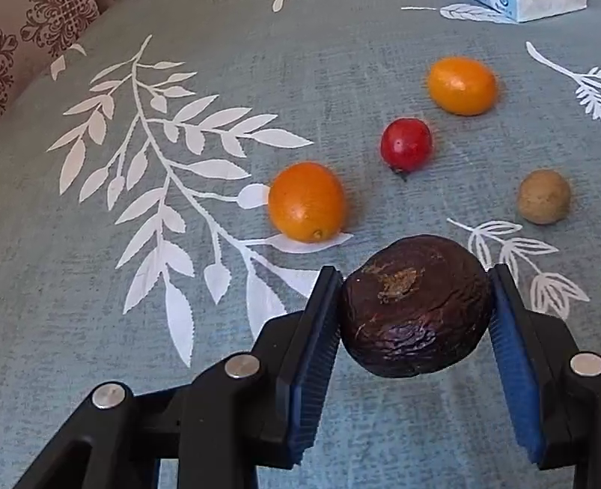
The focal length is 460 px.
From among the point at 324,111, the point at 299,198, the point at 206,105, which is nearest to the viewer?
the point at 299,198

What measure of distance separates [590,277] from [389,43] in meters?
0.249

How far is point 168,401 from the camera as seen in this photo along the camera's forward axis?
0.084m

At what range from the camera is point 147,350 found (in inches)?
8.00

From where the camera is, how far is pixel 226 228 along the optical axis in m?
0.245

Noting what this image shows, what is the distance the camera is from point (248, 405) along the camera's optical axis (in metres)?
0.078

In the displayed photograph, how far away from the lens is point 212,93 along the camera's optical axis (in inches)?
13.26

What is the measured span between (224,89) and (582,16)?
1.068 ft

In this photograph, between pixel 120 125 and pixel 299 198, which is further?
pixel 120 125

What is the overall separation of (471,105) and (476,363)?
16.2 cm

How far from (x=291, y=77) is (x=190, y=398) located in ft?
0.967

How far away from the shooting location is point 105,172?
0.973 ft

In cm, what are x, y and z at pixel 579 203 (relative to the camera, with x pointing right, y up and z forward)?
(14.2, 1.7, 20.4)

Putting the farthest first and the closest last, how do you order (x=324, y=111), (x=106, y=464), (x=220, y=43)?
(x=220, y=43) > (x=324, y=111) > (x=106, y=464)

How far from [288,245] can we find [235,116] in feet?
0.419

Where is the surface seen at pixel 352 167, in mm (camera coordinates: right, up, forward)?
(29, 44, 257)

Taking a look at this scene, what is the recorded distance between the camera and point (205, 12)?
0.452 metres

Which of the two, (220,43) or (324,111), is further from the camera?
(220,43)

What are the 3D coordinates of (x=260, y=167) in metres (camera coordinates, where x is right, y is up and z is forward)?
(-0.024, 0.045, 0.270)

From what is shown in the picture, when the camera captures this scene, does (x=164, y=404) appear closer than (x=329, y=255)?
Yes

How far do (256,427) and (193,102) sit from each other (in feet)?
0.989

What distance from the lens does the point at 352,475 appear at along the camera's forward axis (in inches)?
5.91

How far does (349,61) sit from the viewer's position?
0.330 meters
